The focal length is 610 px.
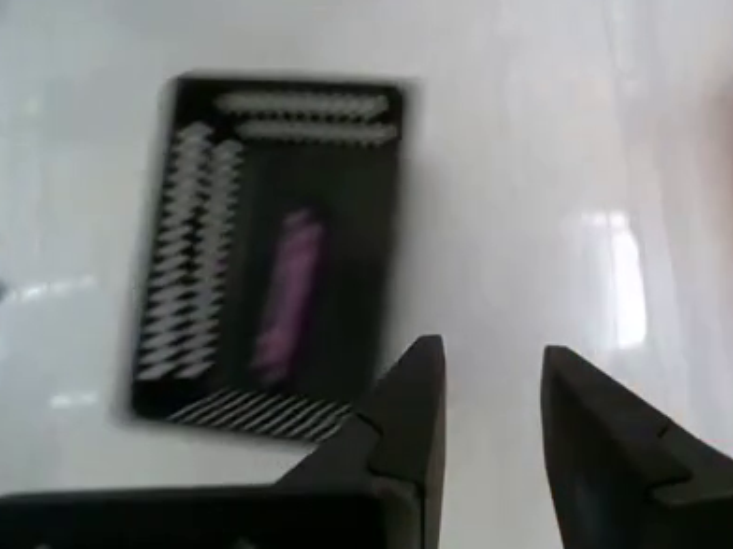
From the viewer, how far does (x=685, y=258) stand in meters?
0.267

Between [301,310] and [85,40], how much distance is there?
0.207 metres

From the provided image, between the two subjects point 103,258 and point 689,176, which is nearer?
point 689,176

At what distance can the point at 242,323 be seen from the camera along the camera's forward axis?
0.314 metres

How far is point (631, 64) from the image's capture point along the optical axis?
0.286 m

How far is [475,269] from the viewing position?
0.291 metres

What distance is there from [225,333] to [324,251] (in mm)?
64

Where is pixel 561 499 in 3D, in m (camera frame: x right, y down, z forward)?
(0.030, 0.034, 0.090)

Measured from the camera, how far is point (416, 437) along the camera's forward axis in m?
0.071

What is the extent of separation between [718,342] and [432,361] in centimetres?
22.3

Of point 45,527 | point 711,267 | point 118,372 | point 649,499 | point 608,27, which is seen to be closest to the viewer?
point 45,527

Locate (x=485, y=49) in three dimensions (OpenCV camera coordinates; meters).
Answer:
(0.061, -0.116, 0.305)

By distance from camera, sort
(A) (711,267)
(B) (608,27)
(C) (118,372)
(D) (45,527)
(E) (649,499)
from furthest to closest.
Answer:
(C) (118,372), (B) (608,27), (A) (711,267), (E) (649,499), (D) (45,527)

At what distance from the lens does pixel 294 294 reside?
1.000 feet

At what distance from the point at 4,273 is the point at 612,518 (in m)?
0.364

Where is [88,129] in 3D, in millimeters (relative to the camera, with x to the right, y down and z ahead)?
(-153, -81, 354)

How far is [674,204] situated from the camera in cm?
27.2

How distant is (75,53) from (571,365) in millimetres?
363

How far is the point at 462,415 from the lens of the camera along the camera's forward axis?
0.284 m

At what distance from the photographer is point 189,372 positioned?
29.2cm

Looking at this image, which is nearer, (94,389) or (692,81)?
(692,81)

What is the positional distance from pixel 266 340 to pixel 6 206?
17.5 cm
